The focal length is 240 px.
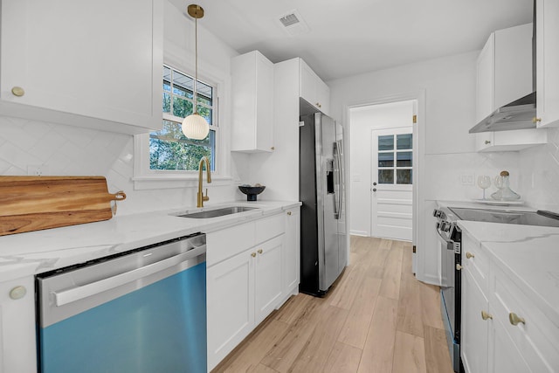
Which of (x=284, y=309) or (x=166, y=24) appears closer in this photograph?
(x=166, y=24)

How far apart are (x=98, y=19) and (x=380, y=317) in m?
2.69

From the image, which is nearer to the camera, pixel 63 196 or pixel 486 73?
pixel 63 196

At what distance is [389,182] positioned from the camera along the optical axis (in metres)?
4.51

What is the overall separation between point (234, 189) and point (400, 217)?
3254 mm

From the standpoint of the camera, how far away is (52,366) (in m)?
0.74

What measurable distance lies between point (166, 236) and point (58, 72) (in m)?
0.83

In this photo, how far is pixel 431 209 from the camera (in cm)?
273

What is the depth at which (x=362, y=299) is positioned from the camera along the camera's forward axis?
2357 millimetres

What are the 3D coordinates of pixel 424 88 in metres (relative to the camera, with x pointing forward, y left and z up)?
(2.78, -1.65, 1.11)

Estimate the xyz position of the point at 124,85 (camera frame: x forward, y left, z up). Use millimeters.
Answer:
(1268, 802, 524)

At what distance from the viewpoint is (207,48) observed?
86.0 inches

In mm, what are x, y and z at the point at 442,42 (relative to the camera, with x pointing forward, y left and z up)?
(2404, -1599, 1415)

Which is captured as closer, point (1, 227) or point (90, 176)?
point (1, 227)

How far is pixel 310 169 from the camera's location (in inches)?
93.7

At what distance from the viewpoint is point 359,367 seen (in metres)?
1.51

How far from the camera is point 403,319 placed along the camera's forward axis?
6.64 feet

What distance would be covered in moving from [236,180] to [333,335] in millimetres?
1621

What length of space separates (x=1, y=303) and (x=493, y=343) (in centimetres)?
160

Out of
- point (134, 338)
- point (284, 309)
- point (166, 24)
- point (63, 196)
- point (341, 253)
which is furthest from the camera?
point (341, 253)

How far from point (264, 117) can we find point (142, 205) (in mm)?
1345

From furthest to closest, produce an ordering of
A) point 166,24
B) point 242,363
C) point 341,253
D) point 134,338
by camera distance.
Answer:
point 341,253 → point 166,24 → point 242,363 → point 134,338

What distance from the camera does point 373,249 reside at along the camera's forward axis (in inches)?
154
